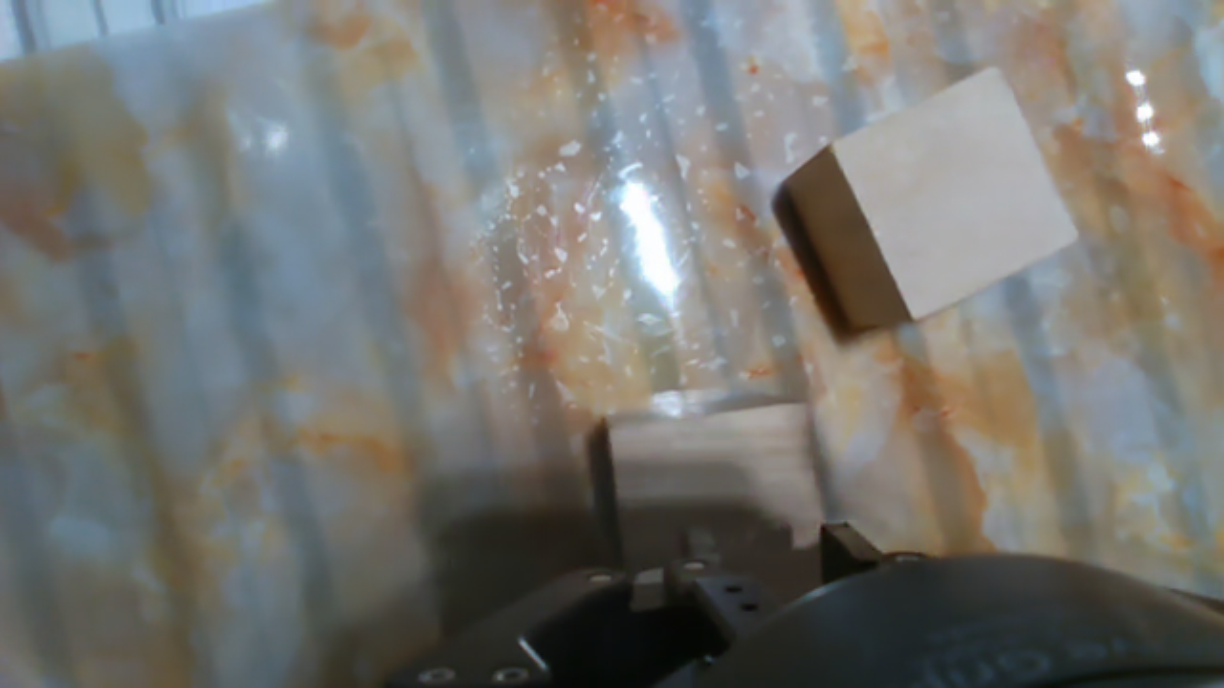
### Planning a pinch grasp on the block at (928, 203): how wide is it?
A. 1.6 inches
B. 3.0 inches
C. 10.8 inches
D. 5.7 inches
B.

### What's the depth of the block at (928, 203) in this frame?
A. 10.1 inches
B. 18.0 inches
A.

